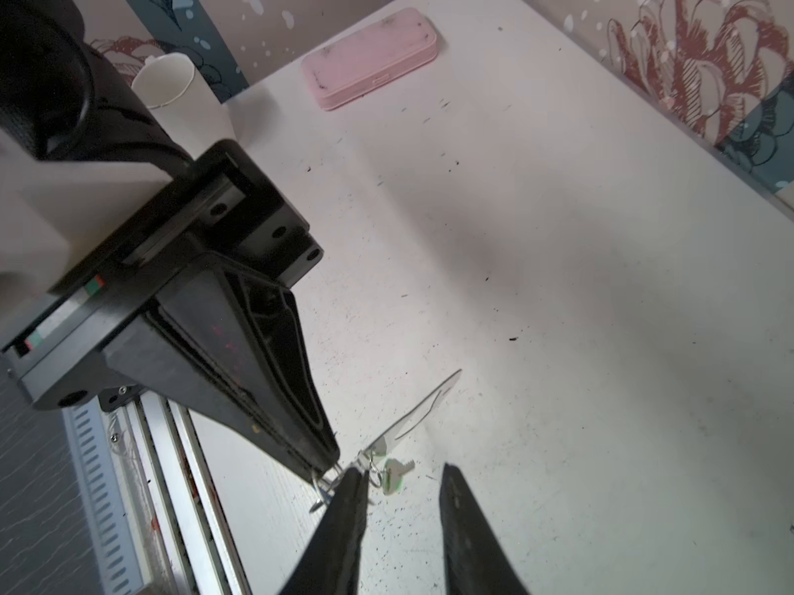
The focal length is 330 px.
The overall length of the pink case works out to 205 millimetres.
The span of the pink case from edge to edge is 94 millimetres.
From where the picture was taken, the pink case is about 504 millimetres away.
